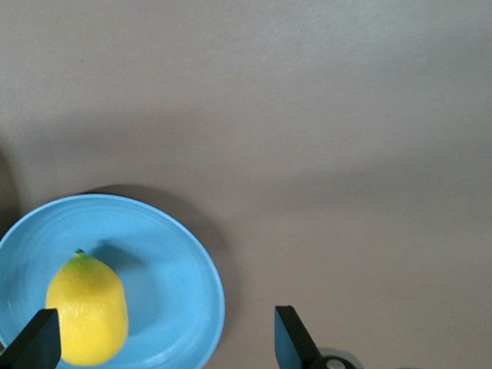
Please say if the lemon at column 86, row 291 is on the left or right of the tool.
Hmm, left.
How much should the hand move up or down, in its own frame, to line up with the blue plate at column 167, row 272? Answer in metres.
It's 0.036 m down.
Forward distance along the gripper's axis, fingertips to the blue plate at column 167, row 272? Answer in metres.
The blue plate at column 167, row 272 is 0.143 m ahead.
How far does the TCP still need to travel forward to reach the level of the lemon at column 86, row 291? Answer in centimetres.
About 10.2 cm, forward only.
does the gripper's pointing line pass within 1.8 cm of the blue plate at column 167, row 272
no
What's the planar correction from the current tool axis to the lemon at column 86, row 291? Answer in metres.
Move 0.066 m left and 0.035 m down.
